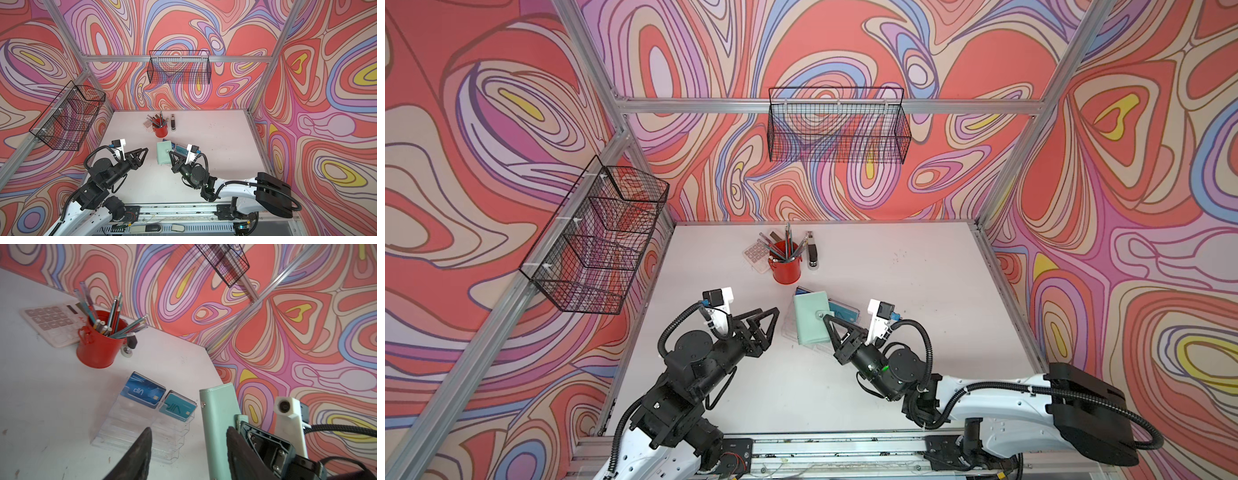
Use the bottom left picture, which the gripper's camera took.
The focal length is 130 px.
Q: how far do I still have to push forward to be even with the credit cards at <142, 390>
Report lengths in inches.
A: Roughly 7.3 inches.
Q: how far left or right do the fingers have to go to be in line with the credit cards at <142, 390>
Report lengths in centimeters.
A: 10.6 centimeters to the left.
